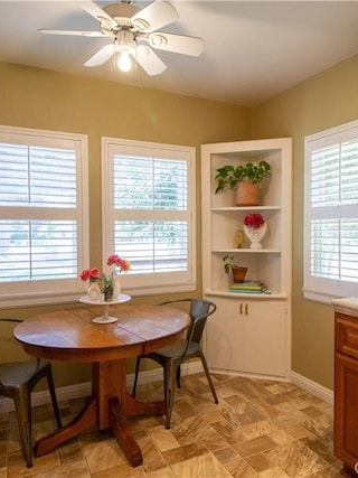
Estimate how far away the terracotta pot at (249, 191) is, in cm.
339.3
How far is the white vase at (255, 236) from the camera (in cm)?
342.0
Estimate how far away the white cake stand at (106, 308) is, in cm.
244.1
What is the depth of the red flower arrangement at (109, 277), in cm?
243.2
